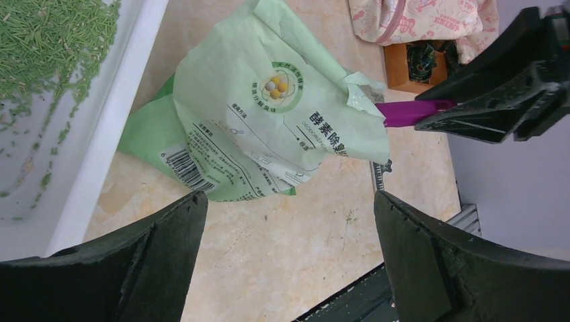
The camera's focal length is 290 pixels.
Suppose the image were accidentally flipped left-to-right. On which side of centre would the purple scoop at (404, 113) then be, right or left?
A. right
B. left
B.
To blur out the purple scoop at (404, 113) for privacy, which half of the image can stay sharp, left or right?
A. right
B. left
B.
